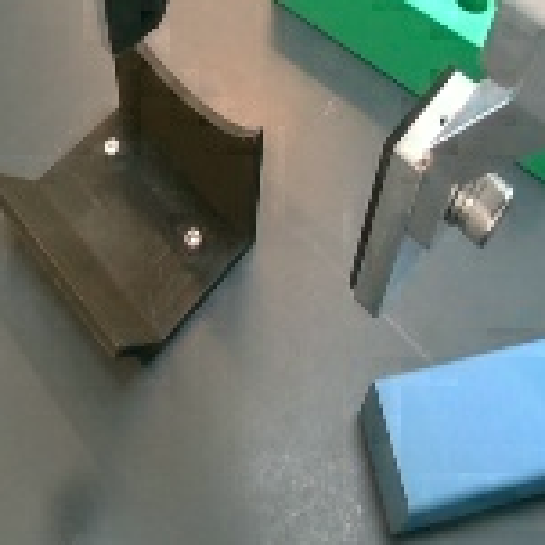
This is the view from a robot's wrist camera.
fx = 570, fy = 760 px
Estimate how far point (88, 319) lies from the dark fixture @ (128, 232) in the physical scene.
roughly 6.7 cm
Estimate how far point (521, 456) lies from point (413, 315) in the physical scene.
roughly 8.3 cm
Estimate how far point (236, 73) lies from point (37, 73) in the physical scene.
roughly 14.3 cm
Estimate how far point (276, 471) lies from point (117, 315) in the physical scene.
roughly 10.1 cm
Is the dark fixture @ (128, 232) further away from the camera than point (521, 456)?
yes
